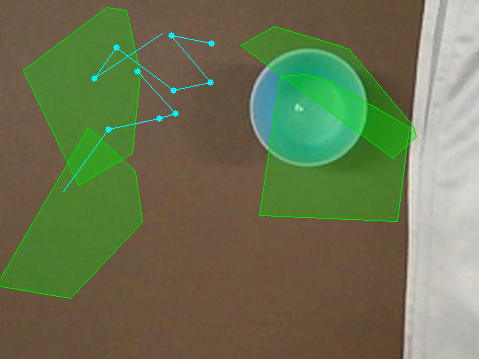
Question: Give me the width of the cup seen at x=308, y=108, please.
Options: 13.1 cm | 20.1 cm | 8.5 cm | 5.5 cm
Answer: 8.5 cm

